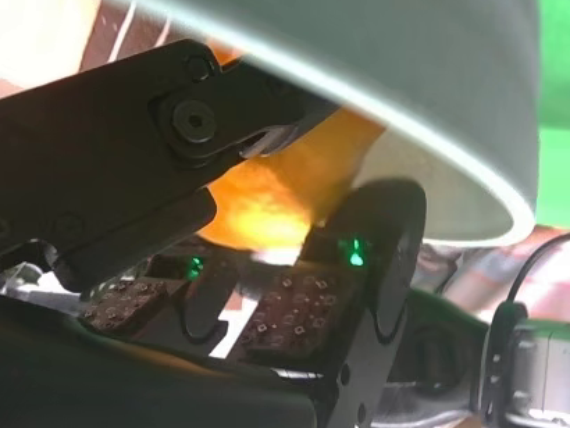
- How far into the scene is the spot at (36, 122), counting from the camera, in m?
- 0.072 meters.
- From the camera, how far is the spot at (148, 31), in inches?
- 6.9 inches.
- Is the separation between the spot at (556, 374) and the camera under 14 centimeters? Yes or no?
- No.
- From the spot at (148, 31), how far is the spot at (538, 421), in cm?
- 25.5 centimeters.
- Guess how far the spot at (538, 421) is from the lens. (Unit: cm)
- 26.5 centimeters.
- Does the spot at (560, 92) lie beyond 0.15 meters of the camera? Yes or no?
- Yes.
